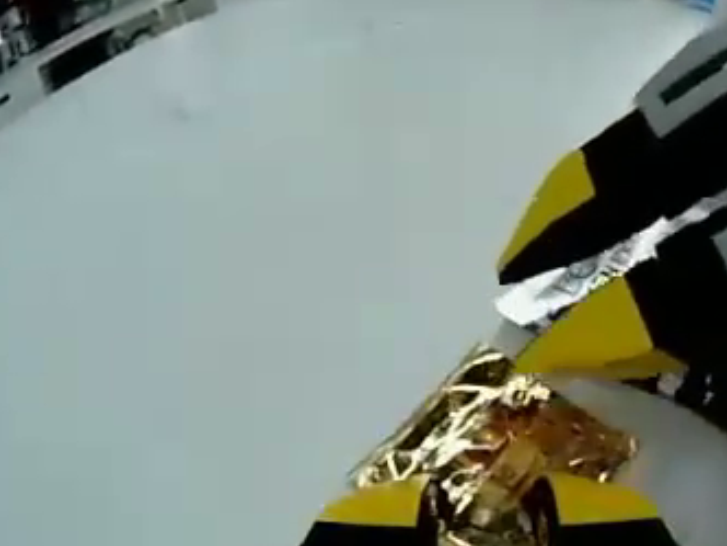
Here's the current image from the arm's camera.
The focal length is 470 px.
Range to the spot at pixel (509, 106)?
28.9 cm from the camera.
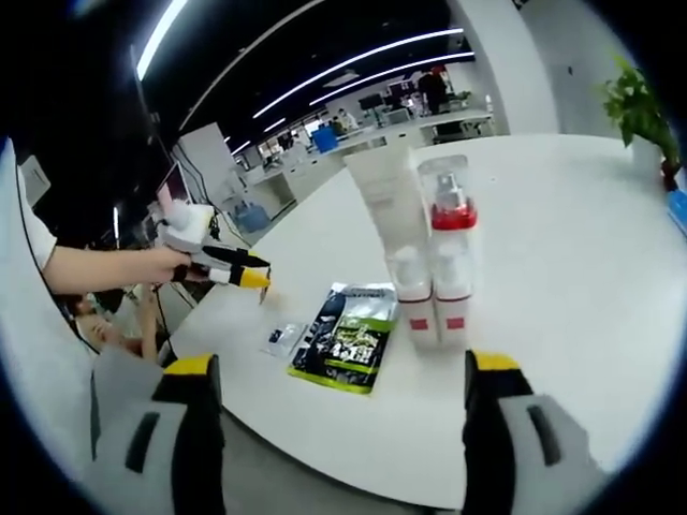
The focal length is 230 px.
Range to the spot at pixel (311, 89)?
424.4 cm from the camera.
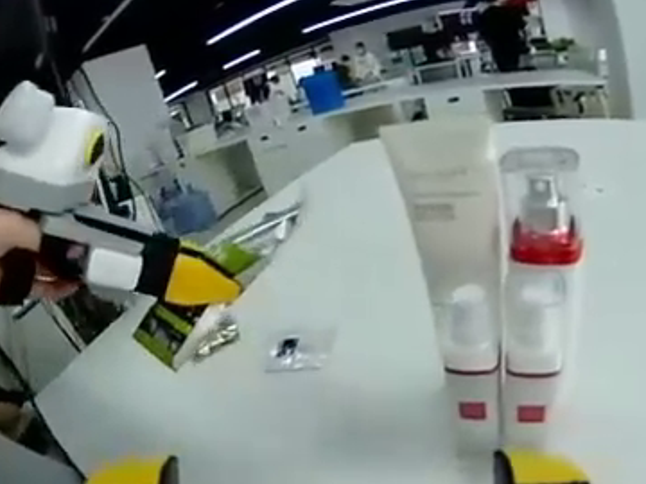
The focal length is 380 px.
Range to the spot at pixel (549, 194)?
14.7 cm from the camera.
